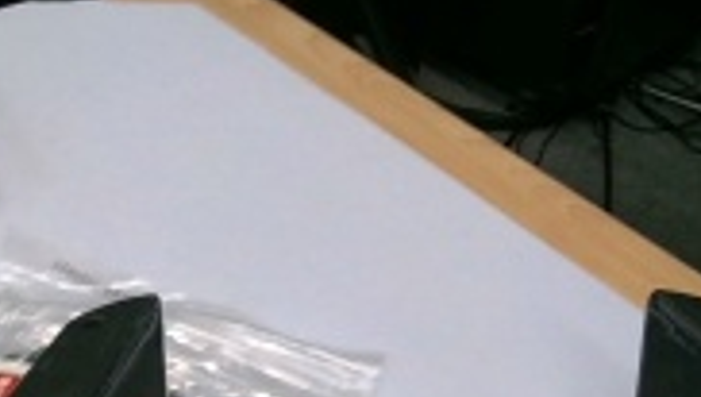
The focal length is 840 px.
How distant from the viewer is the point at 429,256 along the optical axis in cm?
45.4

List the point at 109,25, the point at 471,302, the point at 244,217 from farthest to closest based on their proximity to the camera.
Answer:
1. the point at 109,25
2. the point at 244,217
3. the point at 471,302

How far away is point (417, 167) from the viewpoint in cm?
51.7

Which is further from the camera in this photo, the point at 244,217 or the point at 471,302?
the point at 244,217

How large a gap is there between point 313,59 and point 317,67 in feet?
0.04

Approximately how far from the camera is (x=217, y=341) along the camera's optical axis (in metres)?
0.38

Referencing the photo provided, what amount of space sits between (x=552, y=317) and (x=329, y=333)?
0.12 metres

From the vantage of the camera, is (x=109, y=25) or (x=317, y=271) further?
(x=109, y=25)

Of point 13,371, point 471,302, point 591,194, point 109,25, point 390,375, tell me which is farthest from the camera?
point 591,194

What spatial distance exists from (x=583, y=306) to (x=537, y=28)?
135.1 centimetres

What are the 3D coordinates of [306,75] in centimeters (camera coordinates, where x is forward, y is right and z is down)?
(62.0, -3.2, -8.8)

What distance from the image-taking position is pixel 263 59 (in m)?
0.60

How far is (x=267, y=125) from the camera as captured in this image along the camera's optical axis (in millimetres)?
542

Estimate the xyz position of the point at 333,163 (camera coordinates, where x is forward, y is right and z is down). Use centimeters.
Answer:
(51.3, -1.1, -2.0)

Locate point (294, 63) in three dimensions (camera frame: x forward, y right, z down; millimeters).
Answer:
(633, -41, -98)

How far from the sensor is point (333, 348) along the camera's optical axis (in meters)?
0.39

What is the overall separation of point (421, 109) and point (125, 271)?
260mm

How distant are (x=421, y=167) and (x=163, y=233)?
163mm

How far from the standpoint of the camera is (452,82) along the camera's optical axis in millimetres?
1885

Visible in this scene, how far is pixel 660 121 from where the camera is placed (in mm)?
1904

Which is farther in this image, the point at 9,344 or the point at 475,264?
the point at 475,264

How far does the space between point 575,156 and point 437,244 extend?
4.497 ft

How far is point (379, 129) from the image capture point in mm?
546
